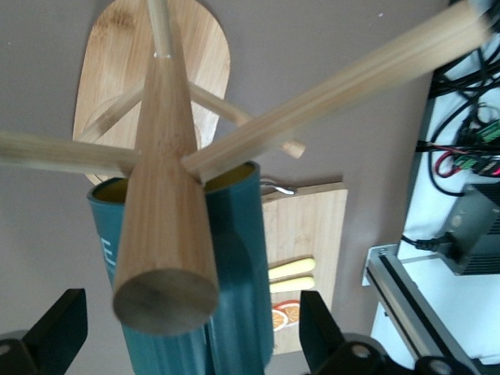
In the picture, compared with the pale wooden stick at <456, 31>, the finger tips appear lower.
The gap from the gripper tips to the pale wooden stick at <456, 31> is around 14.3cm.
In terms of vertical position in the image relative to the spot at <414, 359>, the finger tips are further up.
